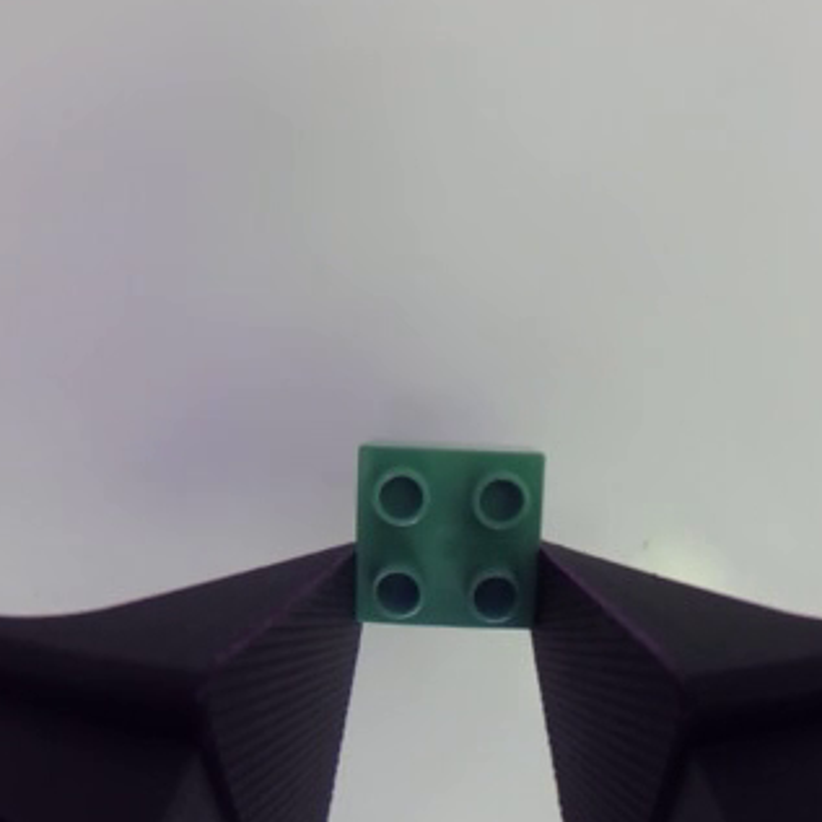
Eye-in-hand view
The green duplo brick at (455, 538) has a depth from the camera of 9.9cm.
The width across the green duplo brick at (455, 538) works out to 3.2cm.
